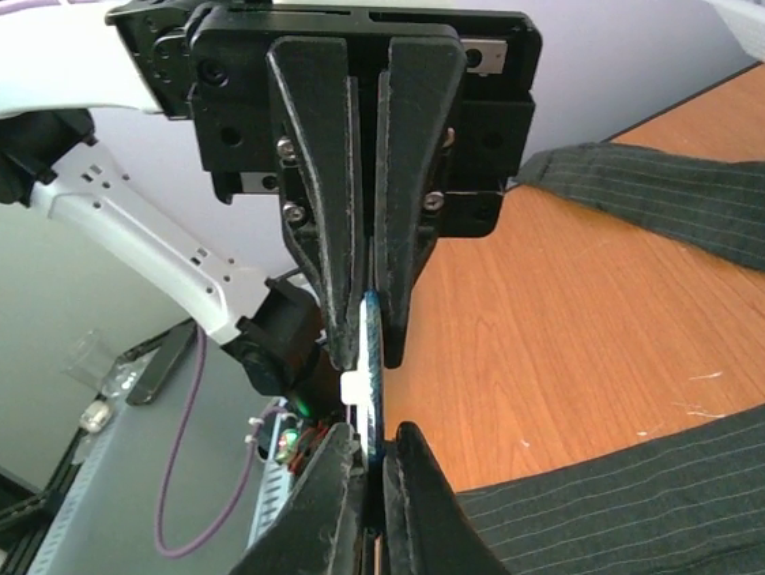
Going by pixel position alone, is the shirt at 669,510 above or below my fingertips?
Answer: Below.
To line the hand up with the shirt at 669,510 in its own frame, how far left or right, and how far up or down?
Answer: Right by 17.5 centimeters / down by 20.3 centimeters.
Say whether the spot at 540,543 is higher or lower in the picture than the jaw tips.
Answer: Lower.
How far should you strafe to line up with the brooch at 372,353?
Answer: Left by 0.1 centimeters.
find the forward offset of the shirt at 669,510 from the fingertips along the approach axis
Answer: About 14.2 centimeters.
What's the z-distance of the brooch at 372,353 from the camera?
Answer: About 9.2 centimeters.
